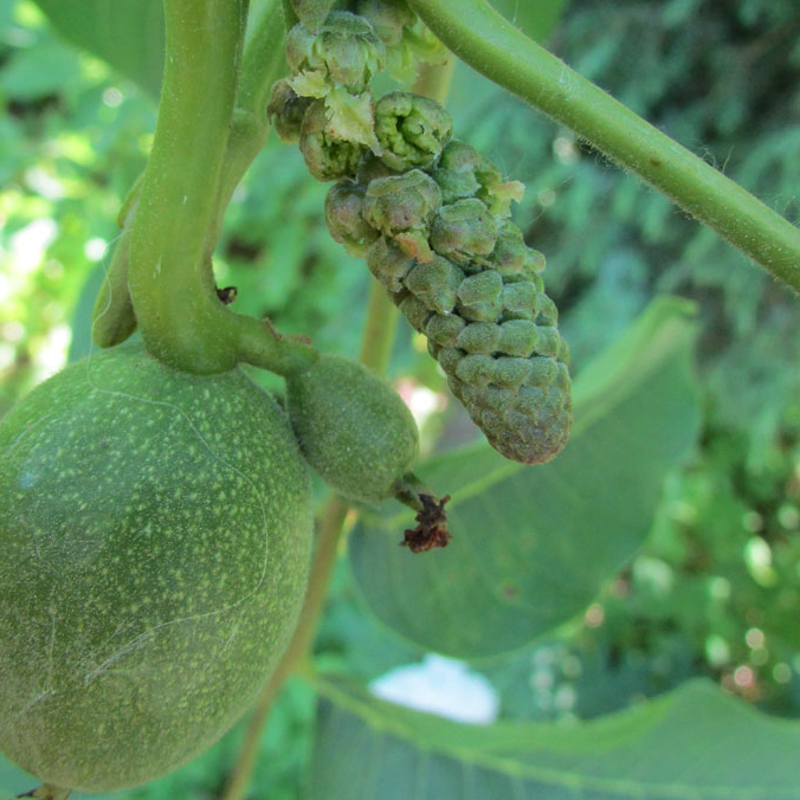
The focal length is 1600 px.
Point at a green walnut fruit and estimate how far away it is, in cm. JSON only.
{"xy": [124, 569], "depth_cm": 11.8}
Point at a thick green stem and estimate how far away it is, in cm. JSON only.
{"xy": [197, 150], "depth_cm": 11.1}
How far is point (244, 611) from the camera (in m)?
0.12
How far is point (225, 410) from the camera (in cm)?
12.4
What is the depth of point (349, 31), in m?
0.11
